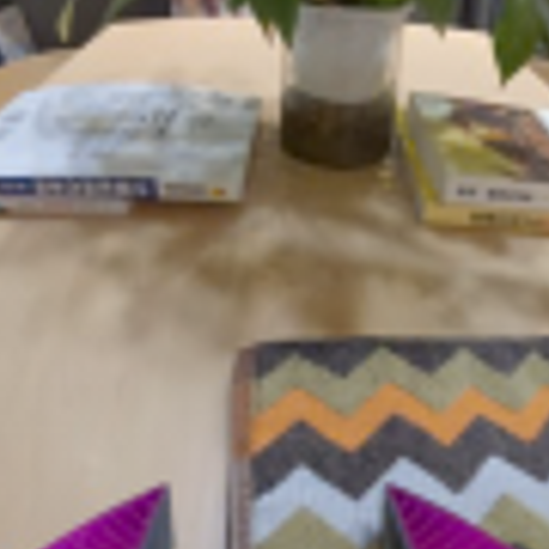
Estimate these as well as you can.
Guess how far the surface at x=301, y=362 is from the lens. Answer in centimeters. 24.8
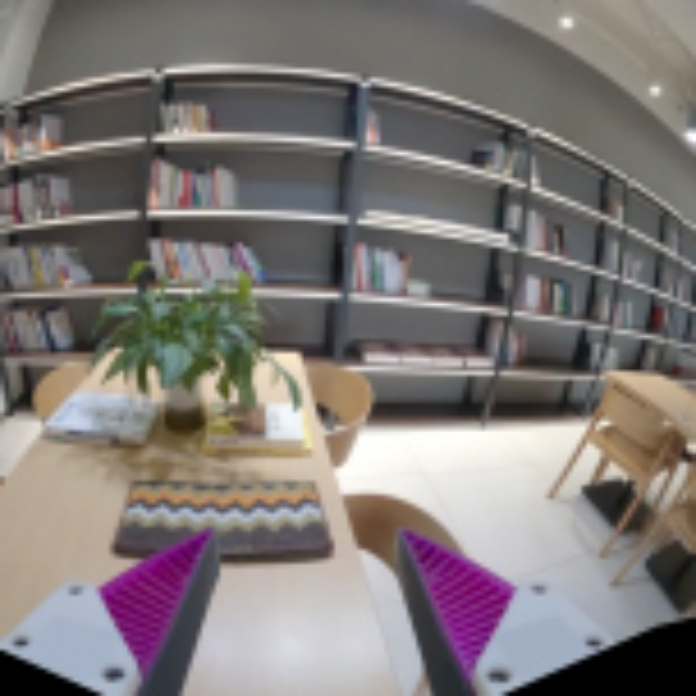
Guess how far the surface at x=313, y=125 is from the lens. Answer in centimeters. 204.3
